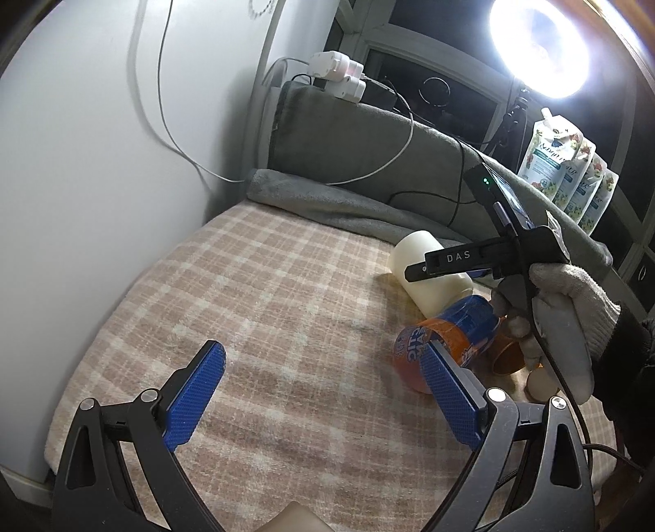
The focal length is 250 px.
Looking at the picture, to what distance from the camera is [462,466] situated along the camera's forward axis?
0.470 feet

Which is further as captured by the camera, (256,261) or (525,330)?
(256,261)

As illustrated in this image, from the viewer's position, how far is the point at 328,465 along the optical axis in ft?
0.443

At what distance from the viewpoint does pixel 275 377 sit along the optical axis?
0.180 meters

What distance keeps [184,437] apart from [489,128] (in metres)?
1.339

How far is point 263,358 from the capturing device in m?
0.191

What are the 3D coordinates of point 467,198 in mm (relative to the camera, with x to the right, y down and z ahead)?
(238, -122, 353)

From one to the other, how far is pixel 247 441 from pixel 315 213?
319 mm

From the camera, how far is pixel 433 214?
390mm

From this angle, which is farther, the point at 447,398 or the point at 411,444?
the point at 411,444

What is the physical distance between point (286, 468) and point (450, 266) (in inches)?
8.09

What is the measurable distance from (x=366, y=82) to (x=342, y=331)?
363mm

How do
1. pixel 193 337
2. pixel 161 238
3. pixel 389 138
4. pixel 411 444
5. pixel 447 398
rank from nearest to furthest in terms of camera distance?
pixel 447 398 < pixel 411 444 < pixel 193 337 < pixel 161 238 < pixel 389 138

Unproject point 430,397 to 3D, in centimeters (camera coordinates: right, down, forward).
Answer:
(10.0, 11.6, 19.8)

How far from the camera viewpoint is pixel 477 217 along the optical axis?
0.368 metres

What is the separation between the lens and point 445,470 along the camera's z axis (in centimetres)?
14.0

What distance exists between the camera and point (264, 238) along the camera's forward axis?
1.047 feet
